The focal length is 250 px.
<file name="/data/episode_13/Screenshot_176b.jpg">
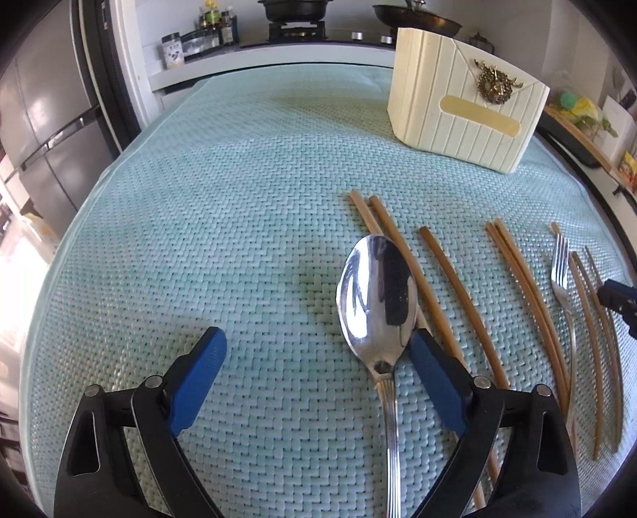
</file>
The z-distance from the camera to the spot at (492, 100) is 14.2 cm.
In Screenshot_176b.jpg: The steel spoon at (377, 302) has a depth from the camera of 10.5 cm.
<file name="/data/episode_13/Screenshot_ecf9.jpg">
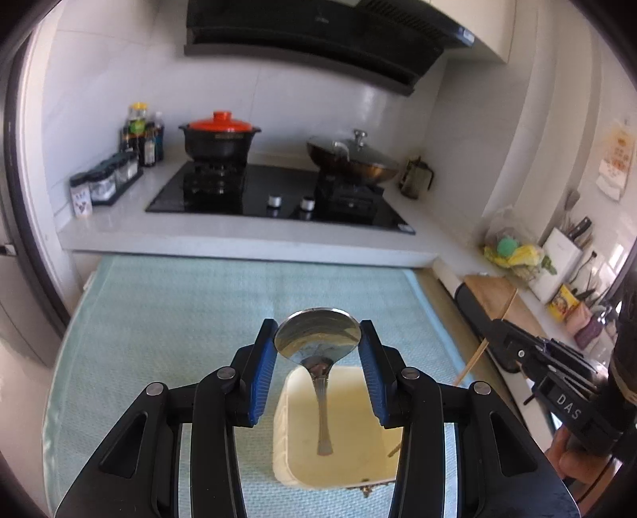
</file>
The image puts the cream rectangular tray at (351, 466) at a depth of 23.0 cm.
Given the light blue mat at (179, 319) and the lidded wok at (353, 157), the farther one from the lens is the lidded wok.
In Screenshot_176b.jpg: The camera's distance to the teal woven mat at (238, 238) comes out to 14.9 cm.
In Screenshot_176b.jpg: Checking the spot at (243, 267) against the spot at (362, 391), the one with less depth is the spot at (362, 391).
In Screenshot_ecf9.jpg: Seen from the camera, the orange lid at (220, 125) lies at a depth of 54.1 cm.
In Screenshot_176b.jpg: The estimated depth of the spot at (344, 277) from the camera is 11.2 cm.
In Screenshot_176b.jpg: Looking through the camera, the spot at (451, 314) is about 11.9 cm away.
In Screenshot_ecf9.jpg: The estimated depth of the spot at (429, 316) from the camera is 50.9 cm.
